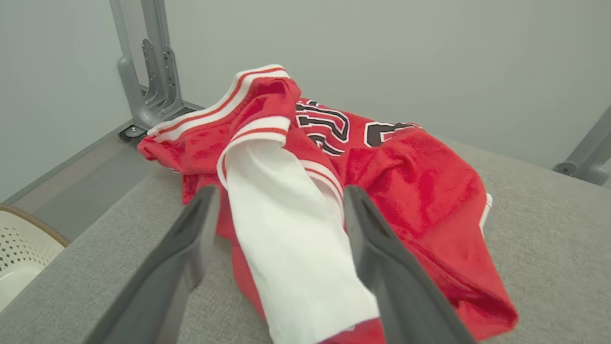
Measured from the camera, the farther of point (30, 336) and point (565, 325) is point (565, 325).
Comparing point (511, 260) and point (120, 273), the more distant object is point (511, 260).
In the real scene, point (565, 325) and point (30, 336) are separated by 357 millimeters, point to point.
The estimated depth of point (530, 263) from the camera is 261 millimeters.
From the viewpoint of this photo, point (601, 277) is 258 millimeters away.
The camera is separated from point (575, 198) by 332 millimeters.
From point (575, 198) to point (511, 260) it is 136 millimeters.
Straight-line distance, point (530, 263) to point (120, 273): 317 millimeters.
